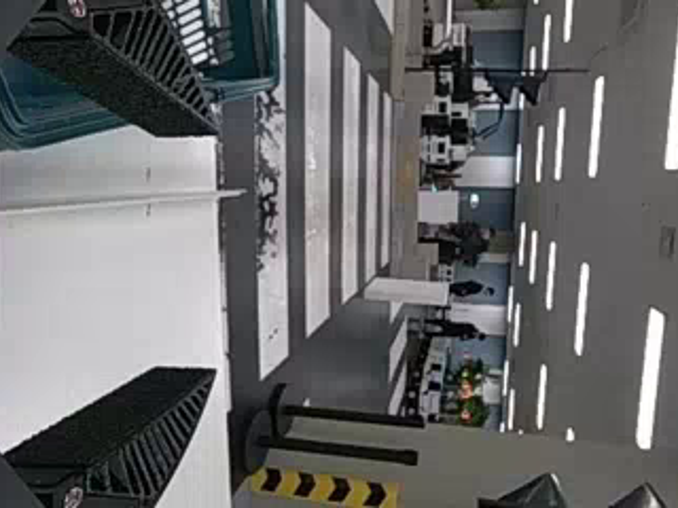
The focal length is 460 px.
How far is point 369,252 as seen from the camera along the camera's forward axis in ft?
17.023

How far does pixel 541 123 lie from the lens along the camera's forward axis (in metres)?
9.651

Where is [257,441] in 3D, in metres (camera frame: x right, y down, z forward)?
(-0.427, 0.996, 2.480)

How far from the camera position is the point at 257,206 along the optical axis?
2.469m

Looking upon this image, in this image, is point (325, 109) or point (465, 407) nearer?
point (325, 109)

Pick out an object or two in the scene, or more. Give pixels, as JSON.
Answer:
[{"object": "crate", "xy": [248, 81]}]

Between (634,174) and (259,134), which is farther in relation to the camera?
(634,174)

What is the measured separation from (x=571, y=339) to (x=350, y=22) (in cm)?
518.4

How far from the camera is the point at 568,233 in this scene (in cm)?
691.0

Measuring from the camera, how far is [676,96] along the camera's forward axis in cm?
333.4

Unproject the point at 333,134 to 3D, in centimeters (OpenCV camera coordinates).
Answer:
(-3.5, -96.1, 369.4)

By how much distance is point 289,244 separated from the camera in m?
2.921

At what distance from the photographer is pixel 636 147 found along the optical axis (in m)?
4.234

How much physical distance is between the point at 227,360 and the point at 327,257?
158.5cm

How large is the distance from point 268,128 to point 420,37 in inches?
226.18

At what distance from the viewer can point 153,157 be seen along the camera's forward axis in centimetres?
54.5

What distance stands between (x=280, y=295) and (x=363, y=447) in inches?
39.22

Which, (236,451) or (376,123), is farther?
(376,123)
